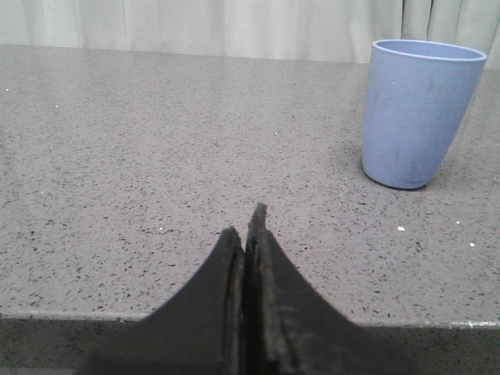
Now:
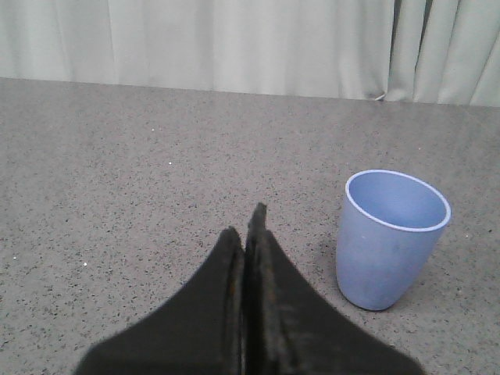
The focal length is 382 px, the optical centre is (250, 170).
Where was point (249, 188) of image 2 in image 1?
[264, 113]
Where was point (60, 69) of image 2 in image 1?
[73, 37]
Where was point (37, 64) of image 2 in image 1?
[50, 32]
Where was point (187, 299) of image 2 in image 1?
on the gripper
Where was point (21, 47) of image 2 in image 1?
[36, 14]
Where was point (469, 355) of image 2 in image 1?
out of view
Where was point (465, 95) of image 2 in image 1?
hidden
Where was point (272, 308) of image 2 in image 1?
on the gripper
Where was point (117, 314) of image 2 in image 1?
[129, 187]
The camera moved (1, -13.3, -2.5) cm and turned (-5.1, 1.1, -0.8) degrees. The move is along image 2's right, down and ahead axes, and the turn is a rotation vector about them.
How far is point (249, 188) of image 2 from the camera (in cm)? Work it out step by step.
Same point in image 1: (264, 113)
Lens distortion: small
With the camera's turn undone = (264, 113) rotated by (5.1, -1.1, 0.8) degrees = (258, 78)
Shift in y = 78 - 188 = -110 px
Pixels from centre = 78 - 170 = -92 px
Depth = (focal length * move down - pixels from centre * move ahead) / shift = (382 * (-13.3) - (-92) * (-2.5)) / (-110) = (-5080.6 - 230) / (-110) = -5310.6 / (-110) = 48.3 cm
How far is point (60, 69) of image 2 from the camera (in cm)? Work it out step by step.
Same point in image 1: (73, 37)
Lens distortion: small
With the camera's turn undone = (73, 37) rotated by (5.1, -1.1, 0.8) degrees = (60, -7)
Shift in y = -7 - 69 = -76 px
Pixels from centre = -7 - 170 = -177 px
Depth = (focal length * move down - pixels from centre * move ahead) / shift = (382 * (-13.3) - (-177) * (-2.5)) / (-76) = (-5080.6 - 442.5) / (-76) = -5523.1 / (-76) = 72.7 cm
